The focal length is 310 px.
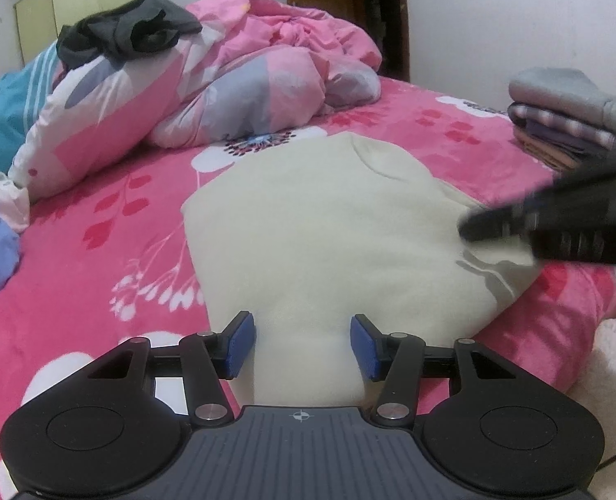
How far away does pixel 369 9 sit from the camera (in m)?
2.14

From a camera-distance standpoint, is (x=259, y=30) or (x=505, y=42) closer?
(x=259, y=30)

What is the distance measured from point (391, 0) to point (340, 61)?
6.450ft

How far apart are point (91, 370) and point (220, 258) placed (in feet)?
0.41

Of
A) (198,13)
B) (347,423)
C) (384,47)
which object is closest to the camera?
(347,423)

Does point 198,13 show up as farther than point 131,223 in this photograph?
Yes

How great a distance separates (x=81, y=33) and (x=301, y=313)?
62.7 centimetres

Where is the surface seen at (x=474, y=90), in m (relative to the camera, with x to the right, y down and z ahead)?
(0.951, -0.909, 1.393)

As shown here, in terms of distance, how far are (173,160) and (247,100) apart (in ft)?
0.56

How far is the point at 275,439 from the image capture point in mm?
55

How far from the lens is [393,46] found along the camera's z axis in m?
2.21

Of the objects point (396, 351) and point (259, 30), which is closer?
point (396, 351)

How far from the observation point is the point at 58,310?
230 mm

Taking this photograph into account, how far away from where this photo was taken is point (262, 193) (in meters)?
0.23

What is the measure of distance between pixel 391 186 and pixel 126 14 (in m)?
0.60

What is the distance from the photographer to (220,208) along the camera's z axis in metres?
0.22

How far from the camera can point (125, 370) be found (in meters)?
0.08

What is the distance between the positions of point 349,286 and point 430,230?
0.234ft

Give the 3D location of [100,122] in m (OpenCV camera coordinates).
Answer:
(-0.355, -0.219, 0.406)

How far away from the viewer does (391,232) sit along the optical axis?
0.19 metres

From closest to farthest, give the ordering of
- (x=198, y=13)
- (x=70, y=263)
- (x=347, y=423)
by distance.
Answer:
1. (x=347, y=423)
2. (x=70, y=263)
3. (x=198, y=13)

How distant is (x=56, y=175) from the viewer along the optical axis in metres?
0.42

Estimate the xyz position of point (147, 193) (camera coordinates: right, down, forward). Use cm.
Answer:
(-24.5, -8.6, 42.2)
